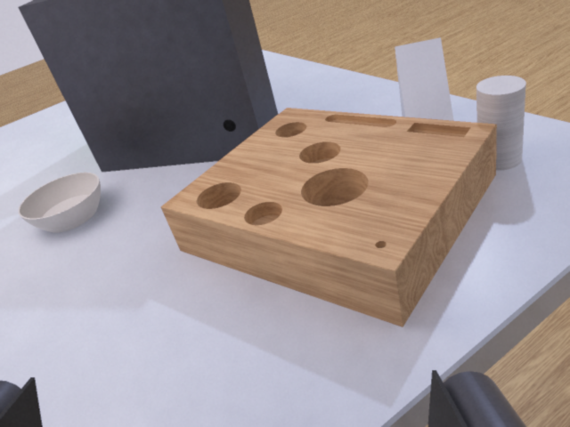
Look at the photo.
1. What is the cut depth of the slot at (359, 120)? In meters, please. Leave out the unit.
0.005
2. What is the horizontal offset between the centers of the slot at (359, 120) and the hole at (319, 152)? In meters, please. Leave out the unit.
0.057
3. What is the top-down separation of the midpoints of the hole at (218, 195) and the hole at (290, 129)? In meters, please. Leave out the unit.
0.106
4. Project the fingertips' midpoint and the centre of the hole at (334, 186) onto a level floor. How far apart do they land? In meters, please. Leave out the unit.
0.242
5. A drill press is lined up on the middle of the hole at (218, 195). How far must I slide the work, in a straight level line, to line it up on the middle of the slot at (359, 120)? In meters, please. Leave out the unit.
0.142
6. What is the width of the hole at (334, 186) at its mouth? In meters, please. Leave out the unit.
0.049
